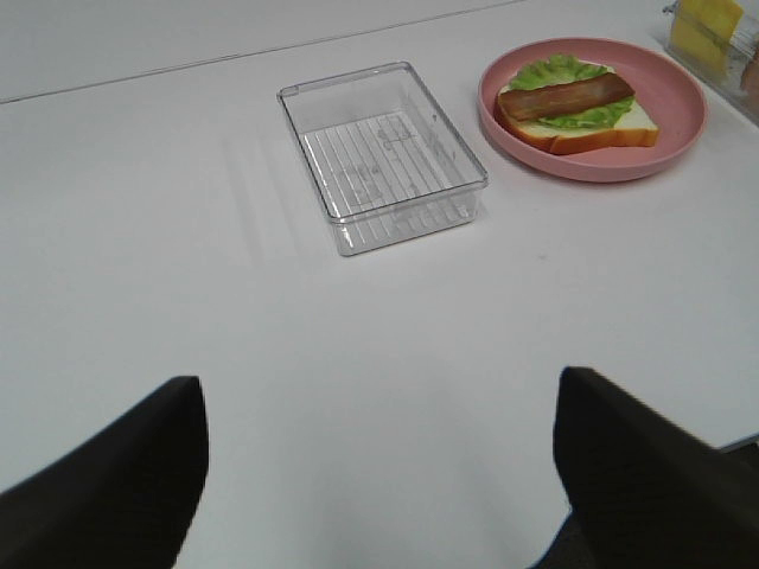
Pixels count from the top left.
The lettuce near (562,68) appears at a camera distance of 59.8 cm.
Edge to edge, the sandwich near (567,106) spans 13.1 cm.
The actual distance between the lettuce near (562,68) and the plate near (670,95) is close to 10.7 cm.
Measured from the camera, the plate near (670,95) is 58.1 cm away.
The sandwich near (567,106) is at a depth of 55.0 cm.
